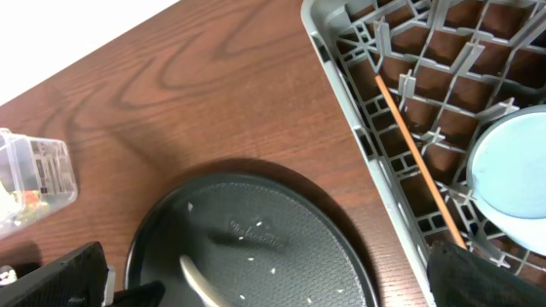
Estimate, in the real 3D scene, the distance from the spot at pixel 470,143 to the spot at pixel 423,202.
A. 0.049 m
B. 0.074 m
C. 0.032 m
B
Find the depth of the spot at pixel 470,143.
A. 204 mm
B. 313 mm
B
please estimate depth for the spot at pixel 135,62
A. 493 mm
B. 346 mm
A
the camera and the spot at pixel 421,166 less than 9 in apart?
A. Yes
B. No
B
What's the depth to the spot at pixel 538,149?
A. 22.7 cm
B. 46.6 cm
A
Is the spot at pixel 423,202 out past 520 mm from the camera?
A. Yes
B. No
B
